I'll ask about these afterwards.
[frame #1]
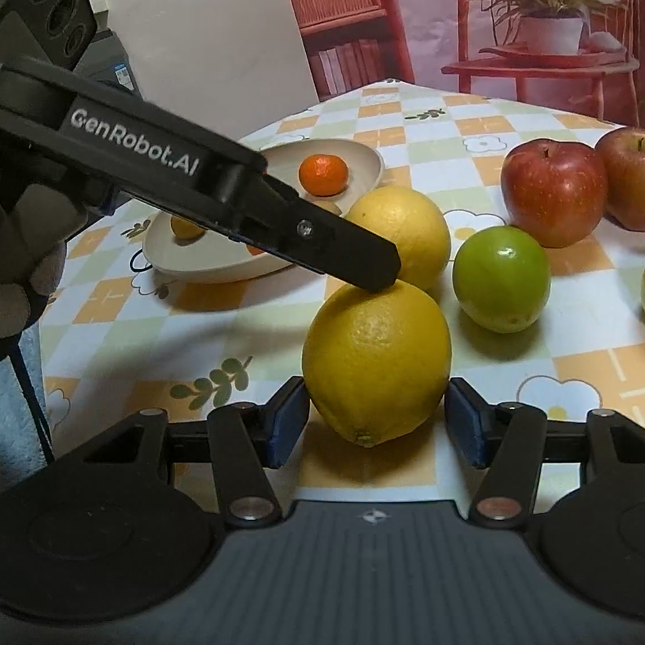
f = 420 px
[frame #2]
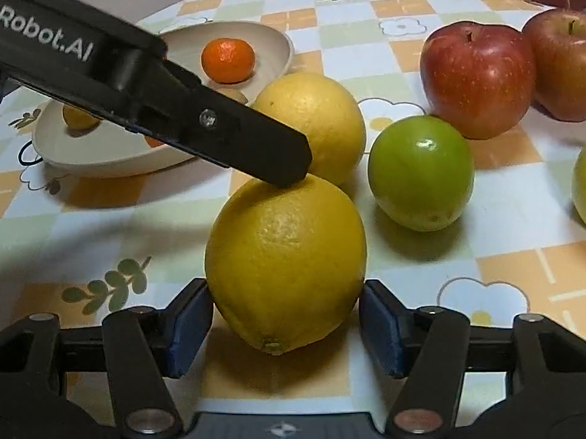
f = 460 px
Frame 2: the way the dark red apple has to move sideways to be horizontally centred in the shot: left.
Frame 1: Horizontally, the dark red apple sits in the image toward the right.
